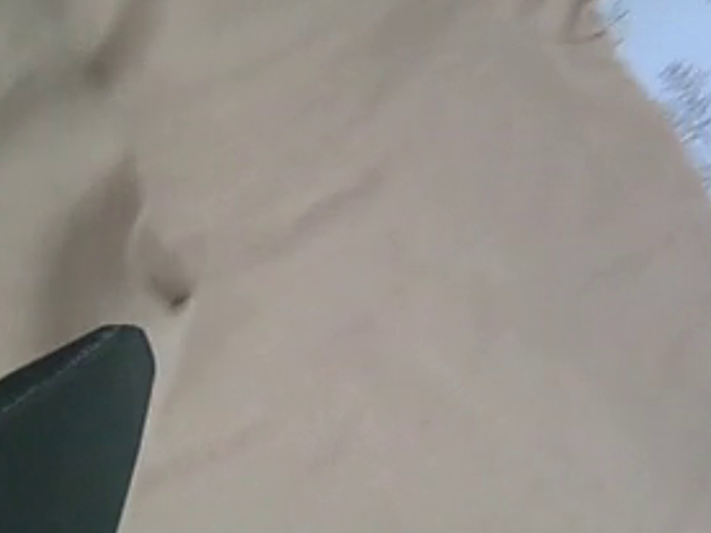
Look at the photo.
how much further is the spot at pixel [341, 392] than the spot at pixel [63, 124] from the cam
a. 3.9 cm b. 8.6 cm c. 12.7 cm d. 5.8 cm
d
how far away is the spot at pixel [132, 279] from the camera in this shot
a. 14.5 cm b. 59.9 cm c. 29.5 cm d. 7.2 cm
c
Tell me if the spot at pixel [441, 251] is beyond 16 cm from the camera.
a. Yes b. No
a
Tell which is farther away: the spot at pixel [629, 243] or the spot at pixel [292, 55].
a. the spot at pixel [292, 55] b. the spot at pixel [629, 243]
b
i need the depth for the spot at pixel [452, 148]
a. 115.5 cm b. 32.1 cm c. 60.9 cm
b
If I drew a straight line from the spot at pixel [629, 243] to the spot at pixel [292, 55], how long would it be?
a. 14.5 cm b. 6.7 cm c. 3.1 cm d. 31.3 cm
a
